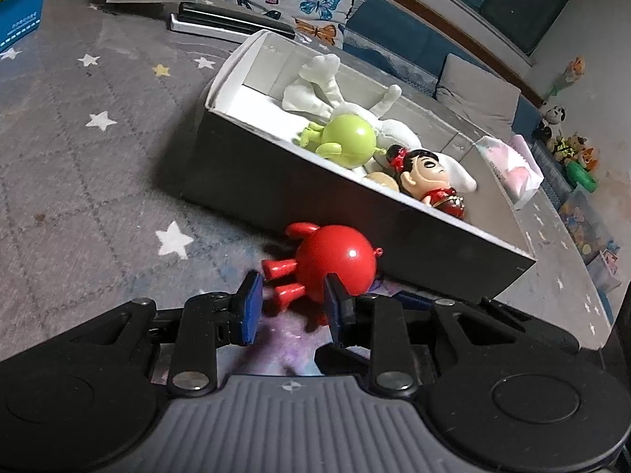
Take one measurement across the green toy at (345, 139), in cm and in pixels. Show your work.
Actual size ≈ 7.0 cm
Edge pixels: (309, 123), (377, 153)
Size in the image = √((377 - 309)² + (153 - 123)²) = 74 px
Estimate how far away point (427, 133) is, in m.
0.377
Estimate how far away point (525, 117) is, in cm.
207.2
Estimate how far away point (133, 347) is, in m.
0.070
